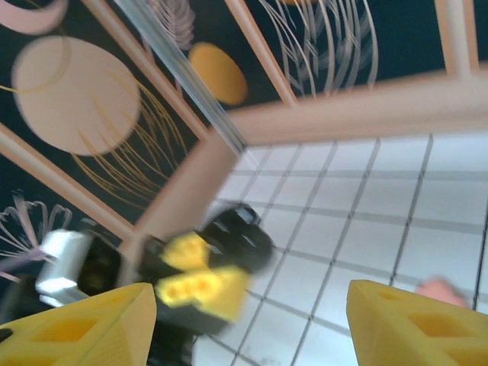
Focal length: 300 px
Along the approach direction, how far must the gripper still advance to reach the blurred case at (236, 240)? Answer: 9.6 cm more.
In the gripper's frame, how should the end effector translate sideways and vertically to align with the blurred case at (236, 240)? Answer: It's 0.7 cm left and 5.0 cm down in the gripper's frame.
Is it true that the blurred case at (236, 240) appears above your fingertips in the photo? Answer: Yes.
